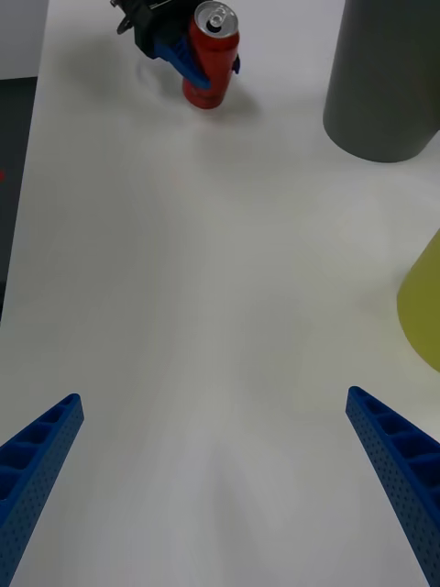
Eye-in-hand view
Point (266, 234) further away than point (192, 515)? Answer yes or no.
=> Yes
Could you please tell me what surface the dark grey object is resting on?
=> A white surface
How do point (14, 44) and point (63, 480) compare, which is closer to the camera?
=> Looks like point (63, 480).
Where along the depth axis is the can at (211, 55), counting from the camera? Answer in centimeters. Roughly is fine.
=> The depth is 43 cm.
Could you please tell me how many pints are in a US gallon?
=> Eight pints
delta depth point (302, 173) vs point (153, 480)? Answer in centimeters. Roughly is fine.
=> Around 18 cm deeper.
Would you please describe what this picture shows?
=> A white surface seen from above between two blue gripper fingers, with a red can touched by another blue-fingered gripper at the top, and a dark grey cylindrical object and a rounded yellow object on the right.
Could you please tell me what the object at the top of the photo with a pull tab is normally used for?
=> Holding a drink
